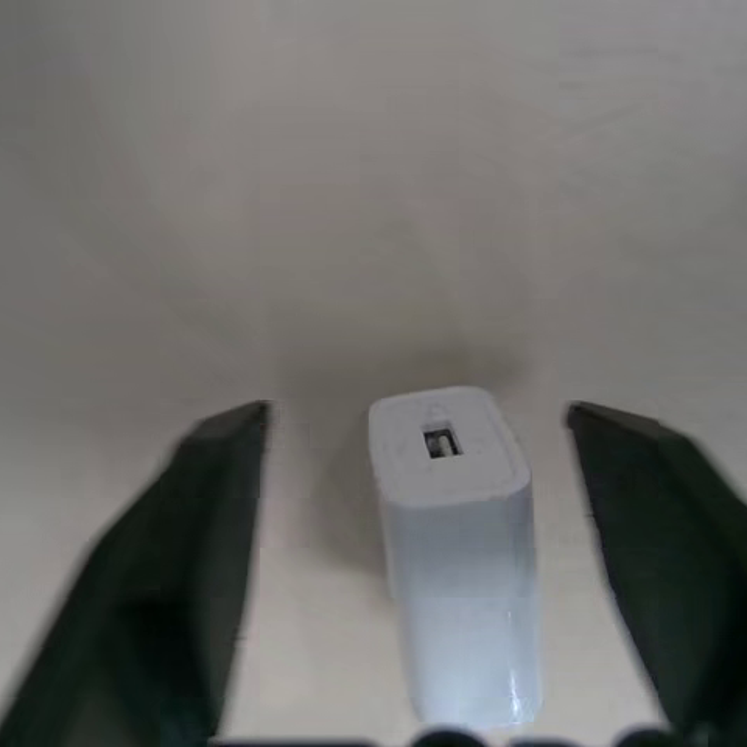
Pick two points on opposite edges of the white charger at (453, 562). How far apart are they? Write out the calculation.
Physical size: about 2.1 cm
Edge pixels: (388, 572), (535, 550)
Size in pixels = sqrt((535 - 388)^2 + (572 - 550)^2) = 149 px
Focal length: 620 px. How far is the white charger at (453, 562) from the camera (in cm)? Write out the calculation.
Depth = focal length * physical size / size in pixels = 620 * 2.1 / 149 = 8.7 cm
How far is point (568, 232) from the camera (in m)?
0.11
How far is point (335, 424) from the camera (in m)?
0.12
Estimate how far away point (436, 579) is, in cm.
8.7
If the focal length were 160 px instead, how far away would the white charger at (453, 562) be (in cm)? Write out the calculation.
Depth = focal length * physical size / size in pixels = 160 * 2.1 / 149 = 2.3 cm
